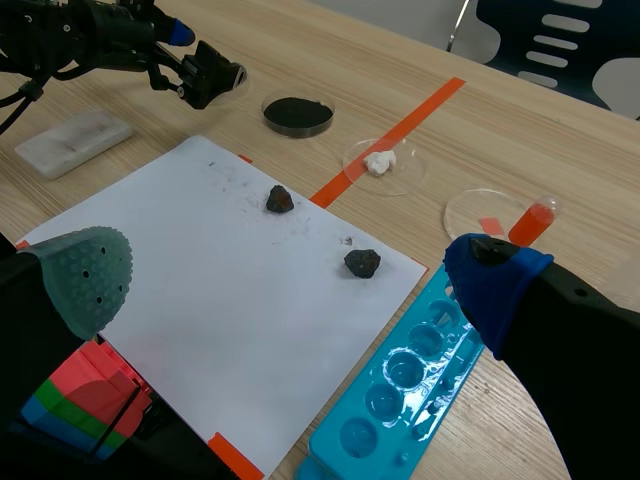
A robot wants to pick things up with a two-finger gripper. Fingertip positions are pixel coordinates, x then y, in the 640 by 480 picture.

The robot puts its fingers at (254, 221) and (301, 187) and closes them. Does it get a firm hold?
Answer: Yes

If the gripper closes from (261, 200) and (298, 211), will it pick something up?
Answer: Yes

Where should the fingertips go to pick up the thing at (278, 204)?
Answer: [[261, 214], [295, 194]]

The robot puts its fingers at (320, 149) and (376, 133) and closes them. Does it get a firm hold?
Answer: No

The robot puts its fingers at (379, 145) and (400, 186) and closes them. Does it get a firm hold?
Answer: Yes

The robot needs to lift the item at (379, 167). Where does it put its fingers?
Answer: [[353, 161], [404, 170]]

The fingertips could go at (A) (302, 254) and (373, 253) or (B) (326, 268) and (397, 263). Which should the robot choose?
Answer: B

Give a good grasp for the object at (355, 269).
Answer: [[361, 247], [362, 285]]

